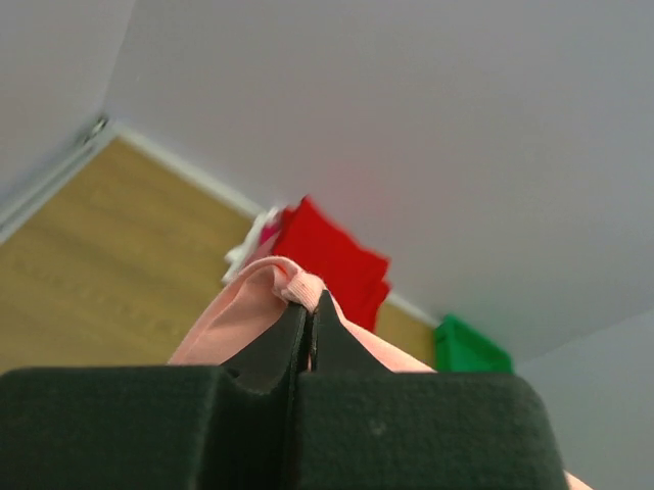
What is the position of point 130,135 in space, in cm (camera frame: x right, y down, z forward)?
(-37.4, -21.5, 74.4)

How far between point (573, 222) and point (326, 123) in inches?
20.19

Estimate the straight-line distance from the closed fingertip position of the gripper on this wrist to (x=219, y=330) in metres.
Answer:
0.041

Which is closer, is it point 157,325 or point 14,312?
point 14,312

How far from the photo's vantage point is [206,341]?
16.0cm

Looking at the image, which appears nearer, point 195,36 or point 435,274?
point 195,36

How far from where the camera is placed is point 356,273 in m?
0.726

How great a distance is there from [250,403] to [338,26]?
65.2cm

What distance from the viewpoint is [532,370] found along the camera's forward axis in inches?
42.51

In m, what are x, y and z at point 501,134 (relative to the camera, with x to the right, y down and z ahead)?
(0.289, -0.195, 0.671)

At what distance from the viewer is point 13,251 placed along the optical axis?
1.693 feet

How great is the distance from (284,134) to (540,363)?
90.1cm

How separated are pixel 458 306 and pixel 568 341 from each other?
31.3 centimetres

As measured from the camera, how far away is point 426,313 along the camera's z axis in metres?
1.013

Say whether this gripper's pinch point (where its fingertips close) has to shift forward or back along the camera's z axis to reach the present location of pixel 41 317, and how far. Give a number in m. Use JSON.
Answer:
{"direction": "forward", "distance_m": 0.346}

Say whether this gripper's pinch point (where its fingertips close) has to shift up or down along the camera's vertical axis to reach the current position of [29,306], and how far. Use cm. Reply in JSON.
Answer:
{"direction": "down", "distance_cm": 5.2}

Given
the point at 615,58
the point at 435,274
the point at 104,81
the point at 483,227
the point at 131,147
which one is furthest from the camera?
the point at 435,274

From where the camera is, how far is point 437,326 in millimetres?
1014

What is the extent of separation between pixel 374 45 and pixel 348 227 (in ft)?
1.199

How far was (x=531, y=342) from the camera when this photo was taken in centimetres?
104.1

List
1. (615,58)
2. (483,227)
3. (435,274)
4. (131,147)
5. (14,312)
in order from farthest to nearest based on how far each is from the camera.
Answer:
(435,274) → (483,227) → (131,147) → (615,58) → (14,312)

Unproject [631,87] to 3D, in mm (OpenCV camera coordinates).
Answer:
(450, -243, 591)

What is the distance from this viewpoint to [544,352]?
1.064 metres

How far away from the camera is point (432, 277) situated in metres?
0.925

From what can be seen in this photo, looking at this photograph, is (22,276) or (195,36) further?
(195,36)

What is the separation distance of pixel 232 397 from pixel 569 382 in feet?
3.813

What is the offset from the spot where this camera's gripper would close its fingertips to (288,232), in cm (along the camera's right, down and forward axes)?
(-6.4, -4.9, 53.6)
